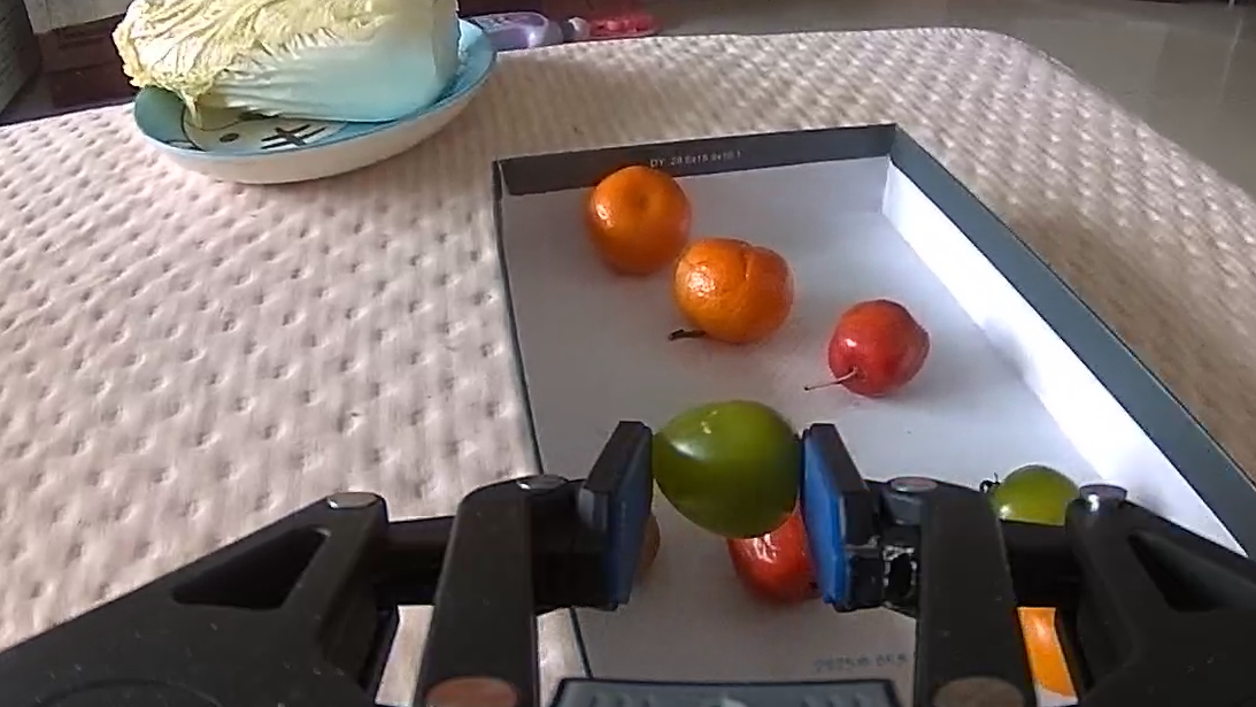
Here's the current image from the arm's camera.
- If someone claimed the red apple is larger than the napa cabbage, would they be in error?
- Yes
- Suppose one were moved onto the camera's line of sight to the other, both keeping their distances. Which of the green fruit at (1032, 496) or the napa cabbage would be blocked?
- The napa cabbage
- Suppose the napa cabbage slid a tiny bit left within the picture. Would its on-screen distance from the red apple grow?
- Yes
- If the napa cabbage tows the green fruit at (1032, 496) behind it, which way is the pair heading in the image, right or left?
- Left
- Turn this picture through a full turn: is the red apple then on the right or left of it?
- Right
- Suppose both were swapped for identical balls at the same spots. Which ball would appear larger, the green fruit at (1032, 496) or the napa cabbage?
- The green fruit
